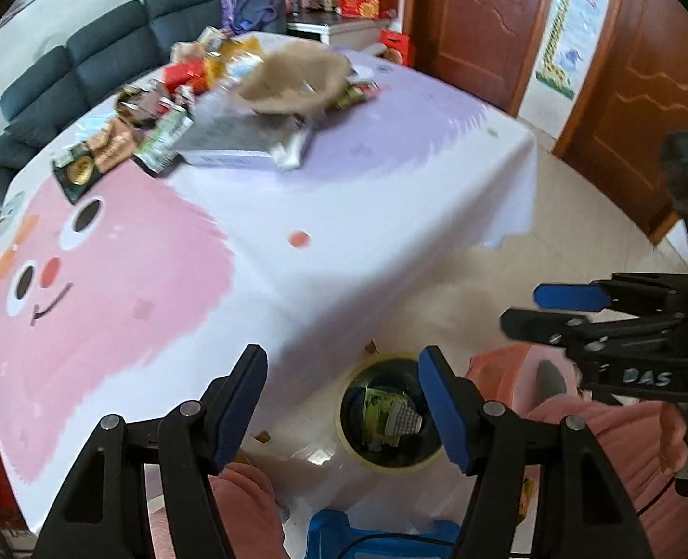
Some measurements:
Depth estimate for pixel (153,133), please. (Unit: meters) 0.233
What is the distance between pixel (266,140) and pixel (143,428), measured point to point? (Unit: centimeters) 21.9
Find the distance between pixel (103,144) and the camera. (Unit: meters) 0.220
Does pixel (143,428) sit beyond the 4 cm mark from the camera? yes
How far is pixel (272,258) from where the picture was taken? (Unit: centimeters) 18.6
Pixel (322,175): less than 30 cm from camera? yes
